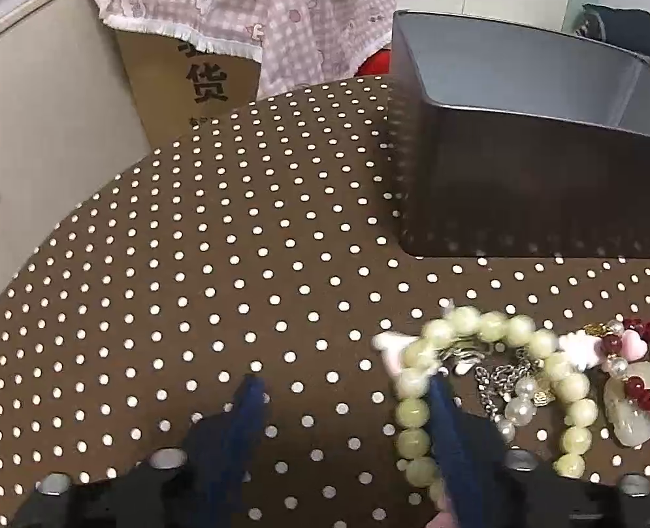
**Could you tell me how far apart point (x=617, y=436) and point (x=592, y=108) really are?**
181 mm

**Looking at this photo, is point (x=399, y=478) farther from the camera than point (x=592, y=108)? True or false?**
false

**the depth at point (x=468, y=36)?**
165 mm

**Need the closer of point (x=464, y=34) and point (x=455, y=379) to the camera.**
point (x=455, y=379)

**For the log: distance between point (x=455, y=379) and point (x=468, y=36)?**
156 mm

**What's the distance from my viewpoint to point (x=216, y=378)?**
132 mm

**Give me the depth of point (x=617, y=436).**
104 mm

